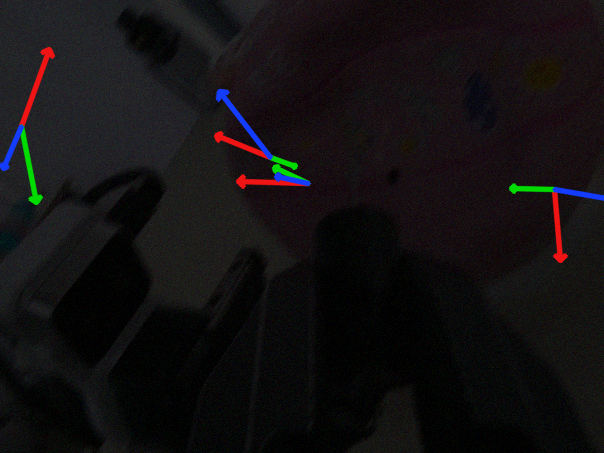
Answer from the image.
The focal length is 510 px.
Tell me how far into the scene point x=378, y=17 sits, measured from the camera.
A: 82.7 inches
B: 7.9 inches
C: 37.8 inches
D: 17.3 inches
B
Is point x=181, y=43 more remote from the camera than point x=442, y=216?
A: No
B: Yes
B
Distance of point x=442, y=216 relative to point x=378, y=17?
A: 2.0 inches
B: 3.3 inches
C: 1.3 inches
B
